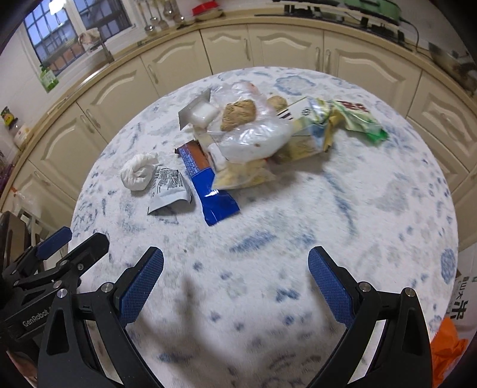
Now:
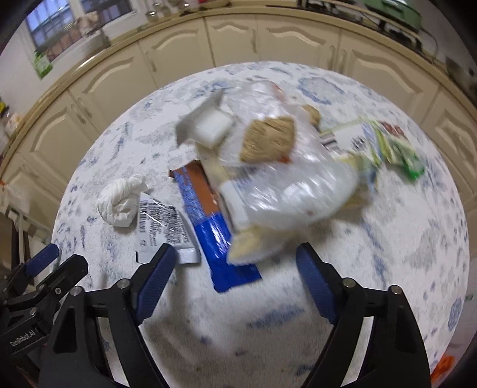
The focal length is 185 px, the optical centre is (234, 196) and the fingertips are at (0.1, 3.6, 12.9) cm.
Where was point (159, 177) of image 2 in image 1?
[167, 156]
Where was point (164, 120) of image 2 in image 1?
[169, 118]
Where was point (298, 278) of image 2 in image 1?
[269, 211]
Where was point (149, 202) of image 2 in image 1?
[160, 169]
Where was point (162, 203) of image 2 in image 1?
[169, 168]
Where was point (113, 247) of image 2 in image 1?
[130, 207]
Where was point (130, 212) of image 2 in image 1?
[146, 177]
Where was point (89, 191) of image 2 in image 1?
[109, 174]
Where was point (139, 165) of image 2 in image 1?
[152, 150]
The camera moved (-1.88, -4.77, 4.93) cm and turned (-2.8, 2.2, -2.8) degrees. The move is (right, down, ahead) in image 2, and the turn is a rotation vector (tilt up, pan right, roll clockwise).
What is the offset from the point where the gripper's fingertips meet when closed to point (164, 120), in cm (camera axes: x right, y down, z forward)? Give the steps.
Same point in image 1: (169, 118)
Lens distortion: too large to triangulate
Estimated depth: about 20.4 cm
Right of the camera: about -8.7 cm
Down from the camera: about -9.5 cm
Offset = (right, down, depth) - fingertips = (-8.7, -9.5, 20.4) - (0.1, 3.6, 12.9) = (-8.8, -13.1, 7.5) cm
Would the fingertips close on that exact spot? no
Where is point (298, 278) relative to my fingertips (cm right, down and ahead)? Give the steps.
Same point in image 1: (269, 211)
Lens distortion: too large to triangulate
Estimated depth: about 10.9 cm
Right of the camera: about 4.2 cm
Down from the camera: about 5.4 cm
Offset = (right, down, depth) - fingertips = (4.2, 5.4, 10.9) - (0.1, 3.6, 12.9) = (4.1, 1.8, -2.0) cm
Would the fingertips close on that exact spot? maybe
